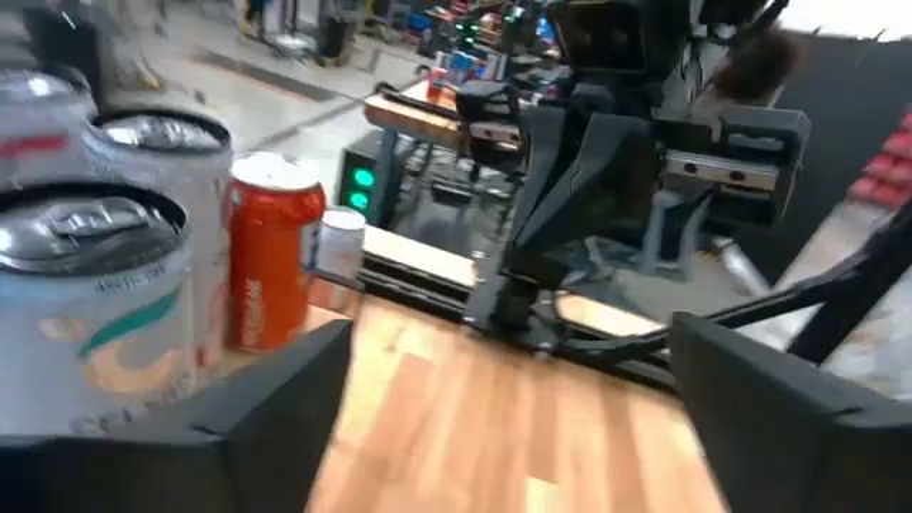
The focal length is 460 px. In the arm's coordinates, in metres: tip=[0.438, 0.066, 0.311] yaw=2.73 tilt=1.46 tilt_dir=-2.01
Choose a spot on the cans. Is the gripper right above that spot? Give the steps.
Cans: at (86, 314)
Going straight down, the gripper lands: below the picture
Error right in the picture ≈ -0.115 m
Error up in the picture ≈ 0.025 m
Picture right, in the arm's axes = (cos(yaw), sin(yaw)) = (cos(2.73), sin(2.73)) = (-0.916, 0.400)
Picture up, in the arm's axes = (-sin(yaw), cos(yaw)) = (-0.400, -0.916)
Move = error right × picture right + error up × picture up = -0.115 × (-0.916, 0.400) + 0.025 × (-0.400, -0.916) = (0.095, -0.069) m
Target = tip + move = (0.438, 0.066) + (0.095, -0.069) = (0.533, -0.003) m
Length of the move = √(0.095² + (-0.069)²) = 0.117 m
Lined up (within 0.02 m)? 0.117 ≥ 0.02, so no
